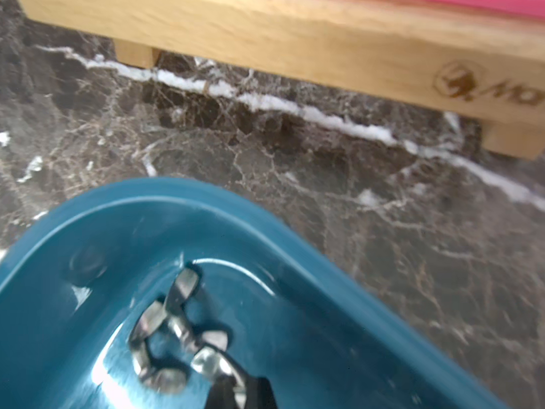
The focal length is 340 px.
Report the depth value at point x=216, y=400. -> 3.2 inches
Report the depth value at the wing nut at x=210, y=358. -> 5.0 inches
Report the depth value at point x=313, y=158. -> 5.7 inches
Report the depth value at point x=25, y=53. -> 6.1 inches
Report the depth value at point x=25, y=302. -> 3.3 inches
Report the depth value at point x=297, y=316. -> 5.2 inches
